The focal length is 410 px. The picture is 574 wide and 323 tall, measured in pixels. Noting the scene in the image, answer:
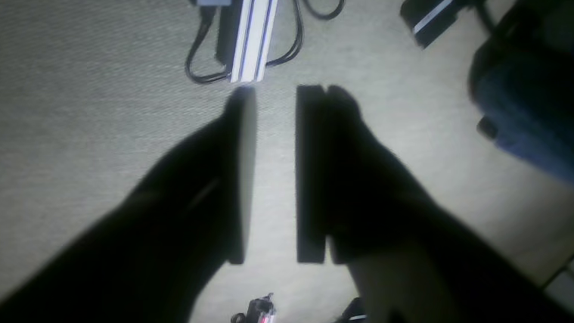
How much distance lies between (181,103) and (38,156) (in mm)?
262

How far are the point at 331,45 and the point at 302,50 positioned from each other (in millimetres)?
61

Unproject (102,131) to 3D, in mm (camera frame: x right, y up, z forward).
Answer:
(-332, 54, 738)

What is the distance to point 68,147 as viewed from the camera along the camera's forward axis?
73.3 centimetres

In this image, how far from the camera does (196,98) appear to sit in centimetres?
76.4

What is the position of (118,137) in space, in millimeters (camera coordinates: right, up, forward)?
(-310, 45, 756)

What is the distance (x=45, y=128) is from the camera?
695mm

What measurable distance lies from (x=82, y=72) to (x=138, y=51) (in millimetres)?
93

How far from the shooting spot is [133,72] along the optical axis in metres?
0.687

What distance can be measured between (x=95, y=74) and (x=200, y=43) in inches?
6.98

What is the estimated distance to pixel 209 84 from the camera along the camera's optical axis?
75.4 cm

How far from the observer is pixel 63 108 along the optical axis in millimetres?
682

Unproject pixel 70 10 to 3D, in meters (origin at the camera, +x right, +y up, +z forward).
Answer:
(-0.319, 0.222, 0.592)

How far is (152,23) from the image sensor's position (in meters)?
0.644

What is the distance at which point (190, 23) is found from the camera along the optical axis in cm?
66.9

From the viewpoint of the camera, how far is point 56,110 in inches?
26.76
